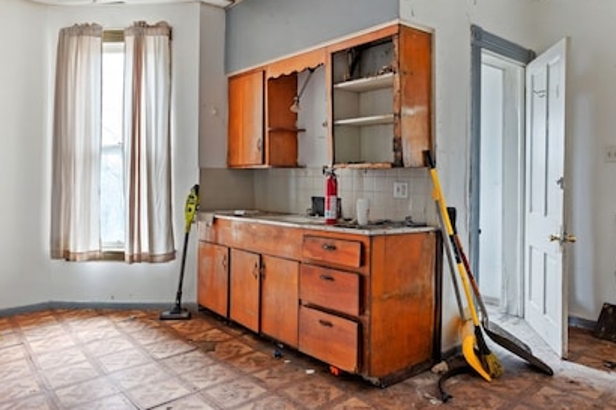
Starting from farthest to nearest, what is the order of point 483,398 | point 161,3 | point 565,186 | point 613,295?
point 161,3
point 613,295
point 565,186
point 483,398

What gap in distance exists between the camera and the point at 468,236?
317 cm

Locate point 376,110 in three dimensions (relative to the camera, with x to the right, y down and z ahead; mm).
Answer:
(500, -689, 3306)

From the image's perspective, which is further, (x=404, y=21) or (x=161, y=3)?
(x=161, y=3)

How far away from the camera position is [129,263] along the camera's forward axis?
13.6 ft

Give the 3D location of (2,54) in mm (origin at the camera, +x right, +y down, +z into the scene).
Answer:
(-2602, -1285, 3964)

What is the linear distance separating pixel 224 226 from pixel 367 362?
1681 mm

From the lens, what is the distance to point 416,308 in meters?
2.80

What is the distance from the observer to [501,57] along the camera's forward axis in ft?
11.5

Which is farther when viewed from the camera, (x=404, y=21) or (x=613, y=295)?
(x=613, y=295)

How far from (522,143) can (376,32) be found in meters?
1.67

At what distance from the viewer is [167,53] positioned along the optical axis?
412cm

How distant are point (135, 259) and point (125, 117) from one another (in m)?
1.25

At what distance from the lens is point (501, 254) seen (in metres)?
3.98

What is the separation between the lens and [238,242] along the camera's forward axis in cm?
357

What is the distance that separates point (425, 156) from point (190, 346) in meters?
2.08

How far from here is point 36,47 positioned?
411 cm

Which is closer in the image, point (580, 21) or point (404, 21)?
point (404, 21)

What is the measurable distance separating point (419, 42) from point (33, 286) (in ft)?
12.6

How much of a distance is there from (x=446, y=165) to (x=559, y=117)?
0.84 meters

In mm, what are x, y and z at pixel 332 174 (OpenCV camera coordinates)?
(180, -216, 3256)

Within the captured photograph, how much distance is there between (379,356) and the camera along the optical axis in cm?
261

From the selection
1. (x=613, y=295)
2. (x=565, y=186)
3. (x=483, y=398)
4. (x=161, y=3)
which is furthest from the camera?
(x=161, y=3)
